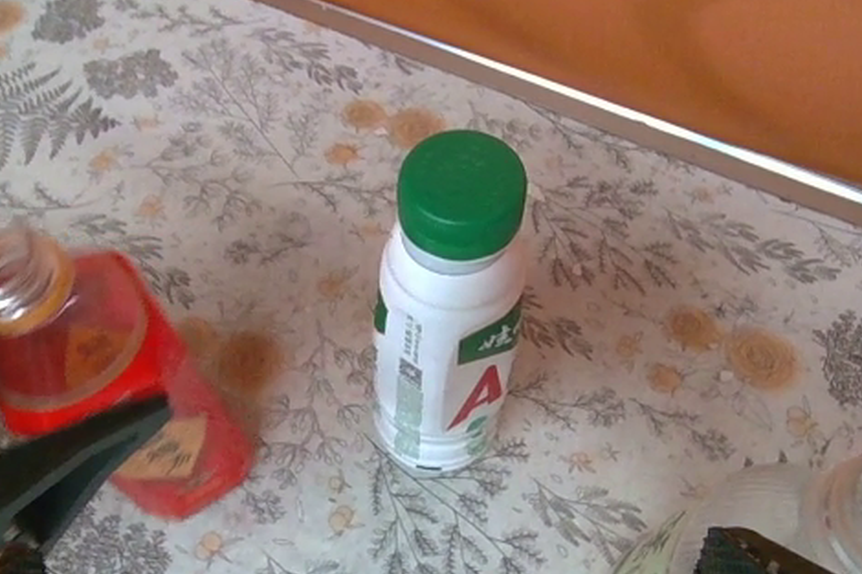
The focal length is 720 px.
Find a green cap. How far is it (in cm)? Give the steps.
Position in the image: (461, 182)
Edges: (462, 131), (462, 259)
Size in pixels = 259 - 131 = 128 px
Real size ≈ 4.1 cm
Depth = focal length × real size / size in pixels = 720 × 4.1 / 128 = 23.1 cm
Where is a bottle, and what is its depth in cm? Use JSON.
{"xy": [453, 259], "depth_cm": 22.4}
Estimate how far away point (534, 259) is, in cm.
44.0
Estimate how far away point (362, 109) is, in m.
0.506
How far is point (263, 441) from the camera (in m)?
0.392
